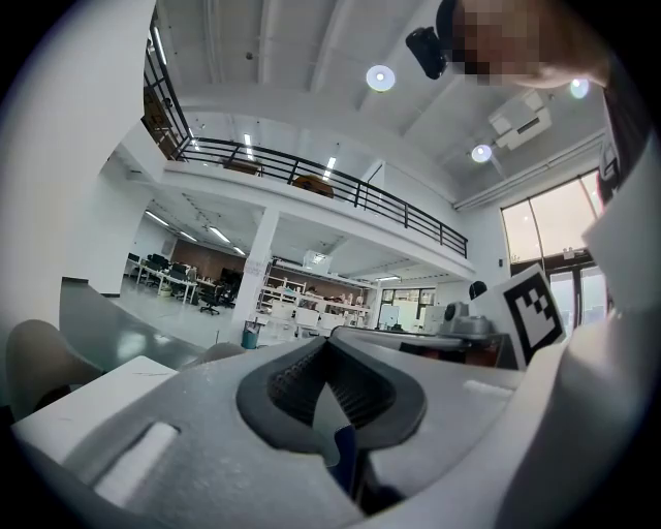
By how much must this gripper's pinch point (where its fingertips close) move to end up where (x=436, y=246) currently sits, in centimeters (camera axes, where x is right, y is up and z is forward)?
(240.3, 41.4, 295.2)

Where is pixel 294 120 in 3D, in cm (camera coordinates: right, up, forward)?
(-79.6, 341.7, 292.9)

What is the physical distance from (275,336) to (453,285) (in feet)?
16.75

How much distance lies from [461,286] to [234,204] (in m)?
6.02

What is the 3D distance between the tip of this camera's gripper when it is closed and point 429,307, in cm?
547.6

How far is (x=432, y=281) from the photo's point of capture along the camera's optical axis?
15.752 ft

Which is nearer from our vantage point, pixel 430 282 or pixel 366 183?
pixel 366 183

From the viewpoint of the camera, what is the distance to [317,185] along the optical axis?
9.831 ft

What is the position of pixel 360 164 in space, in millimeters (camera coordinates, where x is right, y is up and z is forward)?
(1157, 3454, 4914)

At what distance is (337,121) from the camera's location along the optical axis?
320.4 centimetres

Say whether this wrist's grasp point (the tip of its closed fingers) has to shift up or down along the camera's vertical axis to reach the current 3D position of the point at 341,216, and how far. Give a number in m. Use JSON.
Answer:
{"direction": "up", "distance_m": 0.844}

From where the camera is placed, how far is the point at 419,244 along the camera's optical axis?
2.93 meters

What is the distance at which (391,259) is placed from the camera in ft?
13.78

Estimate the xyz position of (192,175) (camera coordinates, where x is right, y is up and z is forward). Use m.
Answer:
(-2.377, 1.538, 2.004)

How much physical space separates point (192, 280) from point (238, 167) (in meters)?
4.68

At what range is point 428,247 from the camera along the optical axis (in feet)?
9.77

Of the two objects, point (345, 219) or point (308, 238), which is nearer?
point (345, 219)

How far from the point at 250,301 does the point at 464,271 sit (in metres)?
4.93

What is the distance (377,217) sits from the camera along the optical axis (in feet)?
8.86

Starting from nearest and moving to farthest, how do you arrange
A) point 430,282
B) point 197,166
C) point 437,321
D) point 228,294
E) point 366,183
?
point 197,166, point 366,183, point 437,321, point 430,282, point 228,294

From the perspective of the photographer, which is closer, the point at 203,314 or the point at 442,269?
the point at 442,269

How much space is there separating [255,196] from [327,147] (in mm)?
4100

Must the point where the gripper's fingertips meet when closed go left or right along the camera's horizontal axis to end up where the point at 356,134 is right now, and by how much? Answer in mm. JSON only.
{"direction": "right", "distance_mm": 729}

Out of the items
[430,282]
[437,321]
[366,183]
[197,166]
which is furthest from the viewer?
[430,282]

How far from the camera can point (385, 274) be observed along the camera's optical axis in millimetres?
5583

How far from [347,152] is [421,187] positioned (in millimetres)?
2676

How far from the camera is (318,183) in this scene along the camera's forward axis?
297.1cm
